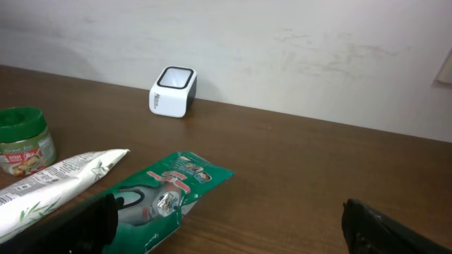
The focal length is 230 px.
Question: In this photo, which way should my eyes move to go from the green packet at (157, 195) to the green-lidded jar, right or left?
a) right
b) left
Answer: b

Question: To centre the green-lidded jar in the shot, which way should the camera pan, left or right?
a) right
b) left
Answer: b

